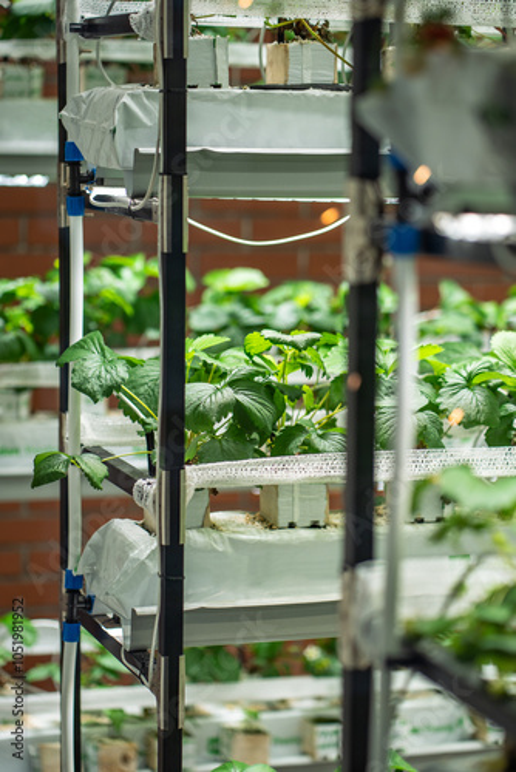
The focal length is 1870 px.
As the crow flies, the thin white hose @ (74,396) to the white growing medium block @ (300,64) is 1.9 feet.
End to end, the thin white hose @ (74,396) spans about 1.7 feet.
The physical length of the white growing medium block @ (300,64) comes to roughly 0.3 feet.
